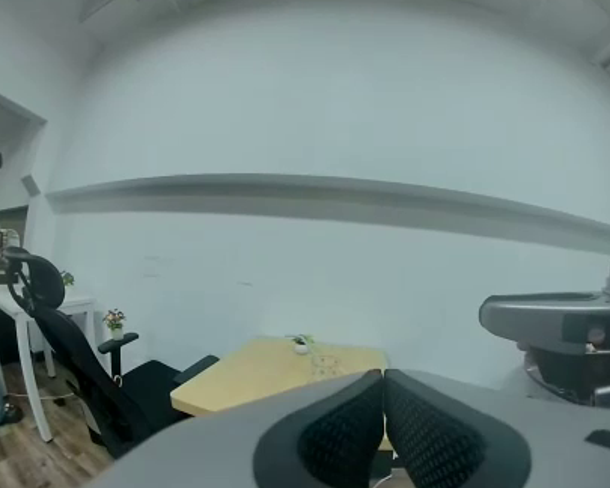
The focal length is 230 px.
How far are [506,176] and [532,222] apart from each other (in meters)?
0.383

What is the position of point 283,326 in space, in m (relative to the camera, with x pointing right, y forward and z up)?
(-0.115, 1.108, -0.401)

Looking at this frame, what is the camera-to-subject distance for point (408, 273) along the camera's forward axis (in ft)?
3.280

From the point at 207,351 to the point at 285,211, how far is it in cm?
86.3

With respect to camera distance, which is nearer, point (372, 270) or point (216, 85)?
point (372, 270)

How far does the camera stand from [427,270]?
0.980 meters

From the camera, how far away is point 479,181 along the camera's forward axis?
816 millimetres

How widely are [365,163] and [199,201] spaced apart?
926mm

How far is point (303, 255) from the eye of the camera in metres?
1.129

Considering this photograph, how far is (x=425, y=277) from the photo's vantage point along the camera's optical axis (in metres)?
0.977

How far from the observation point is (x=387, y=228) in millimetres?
1051

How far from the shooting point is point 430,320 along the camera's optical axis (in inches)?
37.23

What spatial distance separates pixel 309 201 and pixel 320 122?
0.378 meters

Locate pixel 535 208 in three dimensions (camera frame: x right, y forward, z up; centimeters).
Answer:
(112.6, 76.0, 21.5)

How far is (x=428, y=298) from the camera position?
37.83 inches

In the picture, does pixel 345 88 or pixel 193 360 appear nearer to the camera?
pixel 345 88

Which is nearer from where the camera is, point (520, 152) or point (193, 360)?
point (520, 152)

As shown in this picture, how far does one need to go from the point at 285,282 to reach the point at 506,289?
3.827 feet

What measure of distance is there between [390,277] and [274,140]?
2.790ft

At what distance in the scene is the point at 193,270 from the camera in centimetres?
126.1

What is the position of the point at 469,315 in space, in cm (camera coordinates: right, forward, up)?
(80.4, 89.8, -36.0)
